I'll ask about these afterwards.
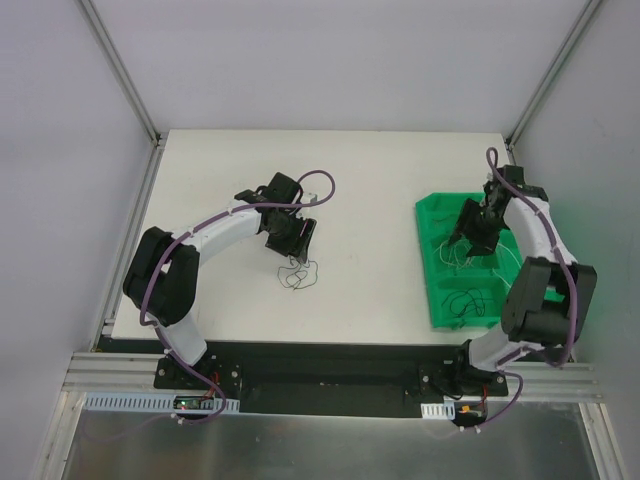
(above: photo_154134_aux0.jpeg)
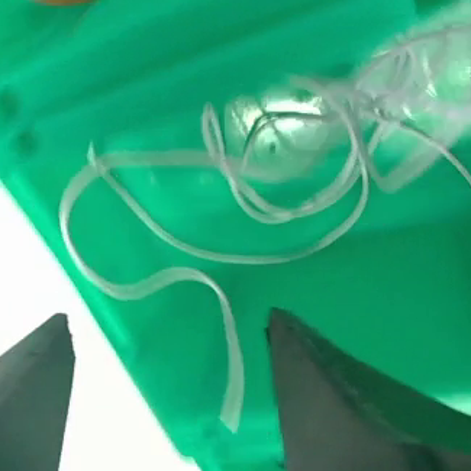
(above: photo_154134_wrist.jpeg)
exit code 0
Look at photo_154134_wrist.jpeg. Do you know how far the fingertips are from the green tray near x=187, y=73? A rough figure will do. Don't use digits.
Six centimetres.

